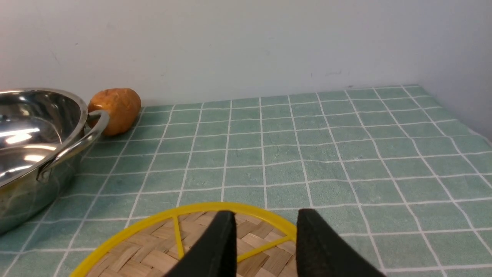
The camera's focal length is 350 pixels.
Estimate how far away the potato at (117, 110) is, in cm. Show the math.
Physical span: about 5.8 cm
Opposite edges: (105, 90), (129, 129)
Span in the image = sqrt((129 - 105)^2 + (129 - 90)^2) = 46 px
Distance from the camera = focal length * physical span / span in the image = 350 * 5.8 / 46 = 44.1 cm
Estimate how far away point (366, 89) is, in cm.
51.6
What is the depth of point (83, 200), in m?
0.363
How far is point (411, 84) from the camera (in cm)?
51.9
